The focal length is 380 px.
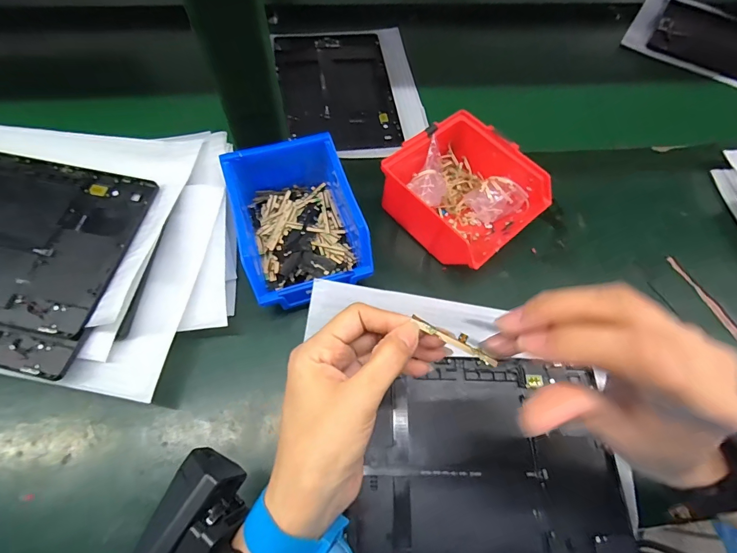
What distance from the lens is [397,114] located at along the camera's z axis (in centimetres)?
49.1

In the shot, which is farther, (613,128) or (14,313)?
(613,128)

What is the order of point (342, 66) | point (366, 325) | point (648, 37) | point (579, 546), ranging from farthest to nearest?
point (648, 37), point (342, 66), point (579, 546), point (366, 325)

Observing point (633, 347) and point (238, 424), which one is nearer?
point (633, 347)

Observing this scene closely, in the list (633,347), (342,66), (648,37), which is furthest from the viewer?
(648,37)

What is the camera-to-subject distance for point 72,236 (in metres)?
0.33

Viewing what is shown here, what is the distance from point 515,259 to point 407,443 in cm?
21.3

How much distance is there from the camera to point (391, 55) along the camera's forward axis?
547 mm

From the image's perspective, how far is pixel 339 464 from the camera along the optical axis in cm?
19.2

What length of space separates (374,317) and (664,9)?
77.9cm

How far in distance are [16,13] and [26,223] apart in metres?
0.74

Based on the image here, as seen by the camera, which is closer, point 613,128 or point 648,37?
point 613,128

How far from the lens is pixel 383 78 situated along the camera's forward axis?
52.5 centimetres

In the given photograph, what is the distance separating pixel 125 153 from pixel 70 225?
88 millimetres

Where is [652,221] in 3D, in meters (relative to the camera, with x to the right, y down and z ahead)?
(0.325, -0.063, 0.434)

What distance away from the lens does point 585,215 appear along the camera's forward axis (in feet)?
1.39

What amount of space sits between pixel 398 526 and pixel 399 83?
1.681 feet

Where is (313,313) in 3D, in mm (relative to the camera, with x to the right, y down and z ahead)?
(-48, 32, 330)

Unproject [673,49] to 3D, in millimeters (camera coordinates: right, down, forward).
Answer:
(477, -356, 592)

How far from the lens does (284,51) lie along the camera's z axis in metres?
0.55

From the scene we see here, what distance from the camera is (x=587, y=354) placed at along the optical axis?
0.15m

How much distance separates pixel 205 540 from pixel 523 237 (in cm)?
36.9

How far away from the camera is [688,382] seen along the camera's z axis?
0.14 m
